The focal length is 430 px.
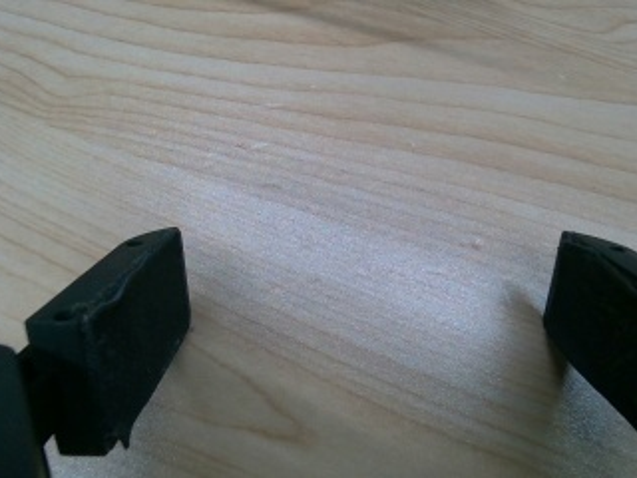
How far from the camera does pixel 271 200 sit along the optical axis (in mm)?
116

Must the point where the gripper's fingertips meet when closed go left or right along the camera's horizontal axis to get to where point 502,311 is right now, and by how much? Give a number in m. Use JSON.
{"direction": "right", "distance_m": 0.032}

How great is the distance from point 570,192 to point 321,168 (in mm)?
68

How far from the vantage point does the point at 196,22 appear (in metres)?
0.148

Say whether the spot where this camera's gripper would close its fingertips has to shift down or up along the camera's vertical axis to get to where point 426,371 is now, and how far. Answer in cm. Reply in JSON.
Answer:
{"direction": "down", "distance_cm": 2.3}

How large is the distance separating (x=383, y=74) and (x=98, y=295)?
10.6 cm

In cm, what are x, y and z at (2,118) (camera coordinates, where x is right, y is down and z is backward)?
(-9.5, -3.6, -13.1)

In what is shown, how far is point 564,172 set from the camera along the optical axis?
0.117 meters

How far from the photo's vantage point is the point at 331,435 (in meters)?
0.090

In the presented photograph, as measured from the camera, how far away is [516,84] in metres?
0.132

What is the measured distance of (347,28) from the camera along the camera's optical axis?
144 mm

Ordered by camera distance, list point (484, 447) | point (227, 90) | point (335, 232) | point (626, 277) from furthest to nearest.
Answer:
point (227, 90)
point (335, 232)
point (484, 447)
point (626, 277)

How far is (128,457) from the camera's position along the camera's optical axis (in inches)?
3.52

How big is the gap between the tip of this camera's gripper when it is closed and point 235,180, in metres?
0.042

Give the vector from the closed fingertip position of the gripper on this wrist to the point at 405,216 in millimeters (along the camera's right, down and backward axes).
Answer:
(11, -12, 0)

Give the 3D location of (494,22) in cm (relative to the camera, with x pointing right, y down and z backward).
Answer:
(6.0, -7.4, -14.5)

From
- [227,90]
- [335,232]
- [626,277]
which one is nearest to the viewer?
[626,277]

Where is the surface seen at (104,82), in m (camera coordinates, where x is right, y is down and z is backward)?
(-0.067, -0.049, -0.137)

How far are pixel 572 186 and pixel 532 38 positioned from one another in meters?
0.058

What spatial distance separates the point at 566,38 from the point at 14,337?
0.181 m

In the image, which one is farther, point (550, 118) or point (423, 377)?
point (550, 118)

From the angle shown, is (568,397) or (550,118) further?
(550,118)

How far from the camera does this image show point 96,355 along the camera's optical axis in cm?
6.1

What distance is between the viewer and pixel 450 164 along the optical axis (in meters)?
0.119

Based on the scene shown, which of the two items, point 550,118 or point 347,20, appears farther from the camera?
point 347,20

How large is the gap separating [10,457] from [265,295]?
0.201ft

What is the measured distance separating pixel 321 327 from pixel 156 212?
54 mm
